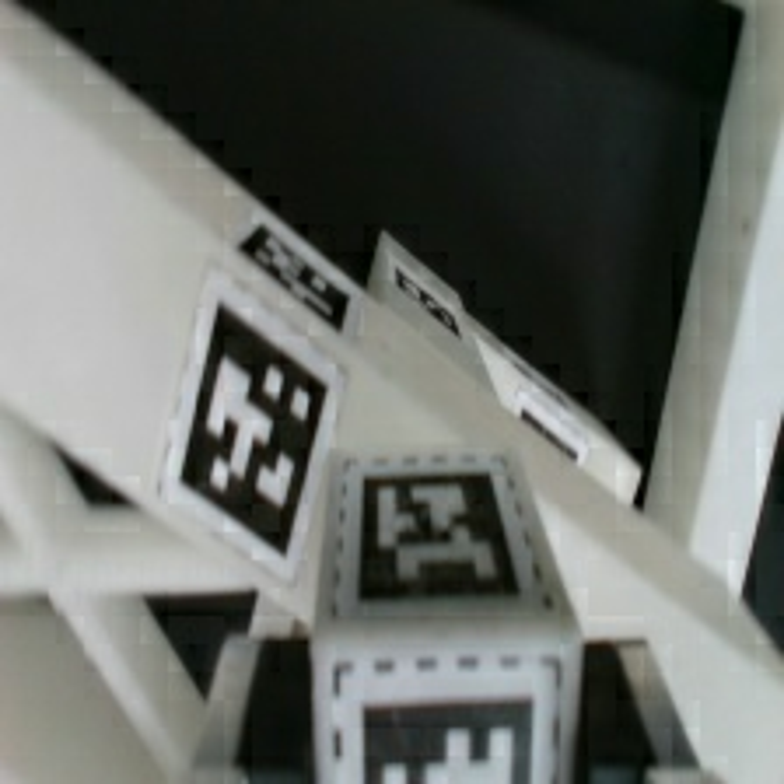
1. Any idea how wide the square tag @ (253, 421) is in inches?
1.2 inches wide.
2. Tell me how far into the scene the square tag @ (253, 421) sits, measured from the camera. Answer in inches.
Depth: 4.5 inches.
